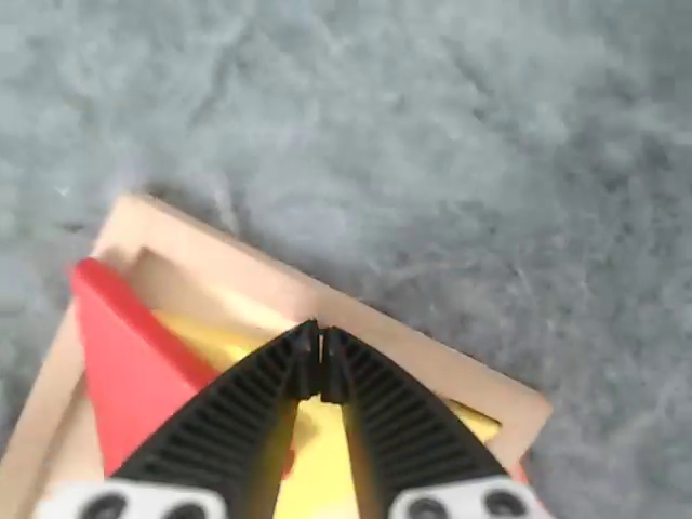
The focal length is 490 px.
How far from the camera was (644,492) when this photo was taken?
14.4cm

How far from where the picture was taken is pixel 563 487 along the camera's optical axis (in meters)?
0.14

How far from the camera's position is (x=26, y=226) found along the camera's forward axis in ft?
0.41

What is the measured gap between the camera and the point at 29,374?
0.443 ft

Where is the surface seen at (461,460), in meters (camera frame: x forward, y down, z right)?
(0.083, 0.035, 0.020)

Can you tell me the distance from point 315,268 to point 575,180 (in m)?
0.07

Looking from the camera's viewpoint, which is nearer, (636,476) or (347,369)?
(347,369)

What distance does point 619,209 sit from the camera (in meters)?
0.12

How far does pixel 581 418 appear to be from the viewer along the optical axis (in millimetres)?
138

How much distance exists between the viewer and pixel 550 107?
11.9cm

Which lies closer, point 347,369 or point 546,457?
point 347,369

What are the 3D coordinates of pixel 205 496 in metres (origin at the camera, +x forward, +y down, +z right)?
(0.075, 0.037, -0.020)

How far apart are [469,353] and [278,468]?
6.1cm

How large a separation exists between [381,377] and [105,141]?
0.286ft

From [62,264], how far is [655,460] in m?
0.17

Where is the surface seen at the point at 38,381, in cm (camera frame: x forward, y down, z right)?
(12.8, 3.3, -7.8)

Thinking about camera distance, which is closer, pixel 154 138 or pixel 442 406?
pixel 442 406

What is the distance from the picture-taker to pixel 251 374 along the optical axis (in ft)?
0.34

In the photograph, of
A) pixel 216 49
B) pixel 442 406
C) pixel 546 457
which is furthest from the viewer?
pixel 546 457

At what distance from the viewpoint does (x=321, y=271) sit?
128 millimetres

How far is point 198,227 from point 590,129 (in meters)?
0.10

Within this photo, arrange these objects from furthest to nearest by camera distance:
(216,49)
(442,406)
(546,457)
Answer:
(546,457) > (216,49) > (442,406)

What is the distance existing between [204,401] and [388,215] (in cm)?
6.2
